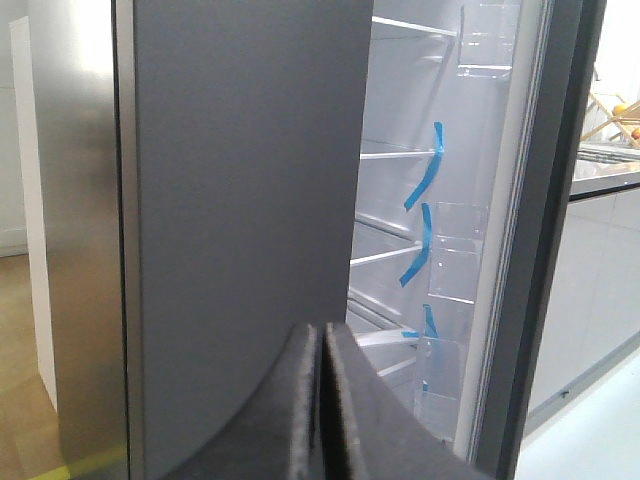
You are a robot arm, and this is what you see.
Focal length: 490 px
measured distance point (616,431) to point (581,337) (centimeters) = 29.9
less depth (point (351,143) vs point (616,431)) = point (351,143)
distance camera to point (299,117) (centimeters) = 64.3
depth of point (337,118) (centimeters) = 67.3
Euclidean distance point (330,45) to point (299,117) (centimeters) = 10.1
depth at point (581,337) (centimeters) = 161.6
